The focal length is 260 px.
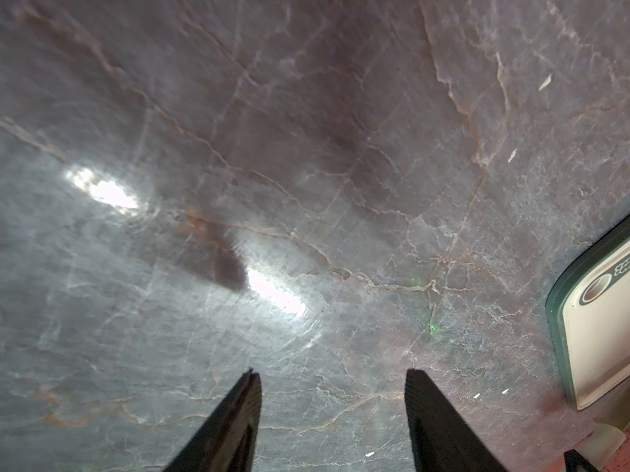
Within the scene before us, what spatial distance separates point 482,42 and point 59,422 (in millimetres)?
219

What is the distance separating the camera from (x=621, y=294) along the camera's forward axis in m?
0.21

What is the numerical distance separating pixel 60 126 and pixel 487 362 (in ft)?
0.95

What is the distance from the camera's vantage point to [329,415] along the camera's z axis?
0.597 ft

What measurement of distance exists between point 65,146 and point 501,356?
0.30 metres

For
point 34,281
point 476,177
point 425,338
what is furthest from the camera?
point 425,338

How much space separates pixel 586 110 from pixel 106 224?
8.09 inches

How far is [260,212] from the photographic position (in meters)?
0.10

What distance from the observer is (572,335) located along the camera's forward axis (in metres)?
0.22

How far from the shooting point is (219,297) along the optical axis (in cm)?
11.2

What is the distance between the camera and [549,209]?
5.74 inches

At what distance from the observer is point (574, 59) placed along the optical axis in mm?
104

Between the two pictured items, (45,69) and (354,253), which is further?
(354,253)

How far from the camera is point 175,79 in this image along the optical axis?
0.243 ft

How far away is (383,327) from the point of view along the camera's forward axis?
15.3cm

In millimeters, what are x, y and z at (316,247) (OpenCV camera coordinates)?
(1, 5, 113)

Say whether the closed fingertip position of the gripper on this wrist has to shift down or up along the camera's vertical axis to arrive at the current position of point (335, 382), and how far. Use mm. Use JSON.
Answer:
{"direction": "down", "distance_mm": 36}

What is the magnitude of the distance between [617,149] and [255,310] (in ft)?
0.70

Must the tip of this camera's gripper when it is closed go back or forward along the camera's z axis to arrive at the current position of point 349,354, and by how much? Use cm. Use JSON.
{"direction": "forward", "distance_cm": 6.0}

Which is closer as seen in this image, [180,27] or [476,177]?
[180,27]

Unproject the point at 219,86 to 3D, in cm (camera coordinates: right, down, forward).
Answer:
(-2.7, -4.0, 7.7)

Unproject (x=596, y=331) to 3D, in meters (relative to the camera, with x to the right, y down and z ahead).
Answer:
(0.277, 0.088, 0.241)

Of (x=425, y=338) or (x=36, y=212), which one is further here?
(x=425, y=338)

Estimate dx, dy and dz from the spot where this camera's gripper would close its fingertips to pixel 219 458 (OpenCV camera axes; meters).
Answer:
(-0.030, 0.000, -0.030)

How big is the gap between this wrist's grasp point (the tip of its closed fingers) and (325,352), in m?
0.05

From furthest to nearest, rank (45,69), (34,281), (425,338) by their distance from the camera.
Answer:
1. (425,338)
2. (34,281)
3. (45,69)

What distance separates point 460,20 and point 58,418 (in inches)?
8.27
